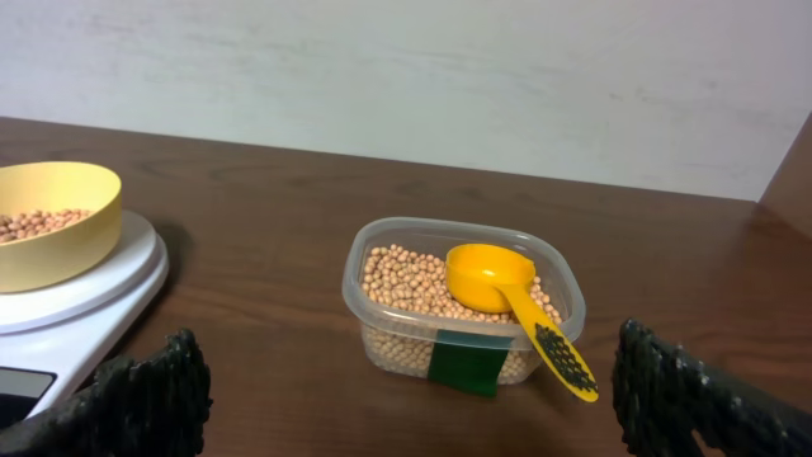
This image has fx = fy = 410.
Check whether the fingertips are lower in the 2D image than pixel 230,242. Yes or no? Yes.
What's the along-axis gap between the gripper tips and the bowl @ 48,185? Looks like 23.1 centimetres.
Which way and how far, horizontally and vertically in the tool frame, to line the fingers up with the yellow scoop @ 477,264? Move the gripper 5.7 centimetres to the right and 8.7 centimetres down.
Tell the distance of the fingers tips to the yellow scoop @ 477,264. 23.0 centimetres away.
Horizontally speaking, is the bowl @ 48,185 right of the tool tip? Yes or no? no
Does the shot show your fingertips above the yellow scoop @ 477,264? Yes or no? No.
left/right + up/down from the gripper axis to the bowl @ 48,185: To center the bowl @ 48,185 on the tool axis, the gripper moves 28.0 centimetres to the left and 3.3 centimetres down.
